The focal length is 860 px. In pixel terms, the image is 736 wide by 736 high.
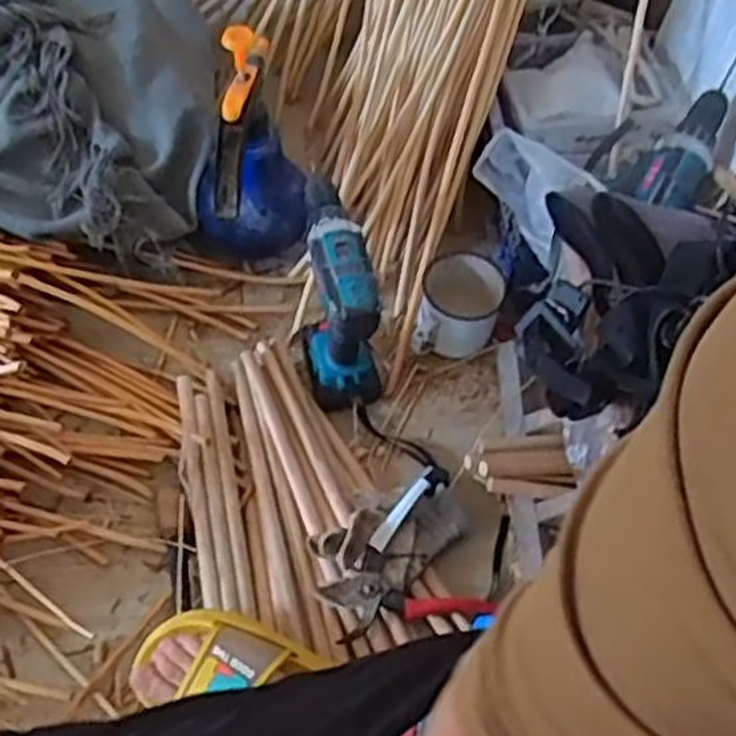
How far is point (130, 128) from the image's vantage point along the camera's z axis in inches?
38.18

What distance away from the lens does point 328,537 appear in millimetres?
825

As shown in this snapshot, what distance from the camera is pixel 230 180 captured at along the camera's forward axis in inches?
35.14

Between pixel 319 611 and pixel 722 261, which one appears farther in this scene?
pixel 319 611

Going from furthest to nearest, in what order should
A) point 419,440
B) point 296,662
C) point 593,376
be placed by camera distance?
point 419,440 > point 296,662 > point 593,376

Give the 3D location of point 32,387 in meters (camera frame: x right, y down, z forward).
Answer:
(-0.344, 0.019, 0.876)

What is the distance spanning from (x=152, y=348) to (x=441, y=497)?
358mm

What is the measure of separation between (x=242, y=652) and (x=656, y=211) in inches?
20.61

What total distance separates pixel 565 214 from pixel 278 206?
1.197 feet

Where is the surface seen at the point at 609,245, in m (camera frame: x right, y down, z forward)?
(0.197, -0.102, 0.709)

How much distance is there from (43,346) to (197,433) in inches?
8.07

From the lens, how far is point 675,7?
1058 millimetres

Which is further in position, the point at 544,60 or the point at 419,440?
the point at 544,60

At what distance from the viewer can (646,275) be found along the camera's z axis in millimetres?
704

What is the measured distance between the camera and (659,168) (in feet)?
2.905

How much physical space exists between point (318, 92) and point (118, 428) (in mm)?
549

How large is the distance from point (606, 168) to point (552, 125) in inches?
3.56

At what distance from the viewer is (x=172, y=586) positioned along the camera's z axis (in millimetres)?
841

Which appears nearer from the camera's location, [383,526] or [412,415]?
[383,526]

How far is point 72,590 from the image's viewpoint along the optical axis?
2.764 feet

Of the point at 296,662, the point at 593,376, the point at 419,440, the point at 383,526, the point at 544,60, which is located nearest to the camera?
the point at 593,376

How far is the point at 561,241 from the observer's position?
0.736 m

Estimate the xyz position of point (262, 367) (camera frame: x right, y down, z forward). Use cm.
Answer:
(-11.5, -0.2, 93.6)
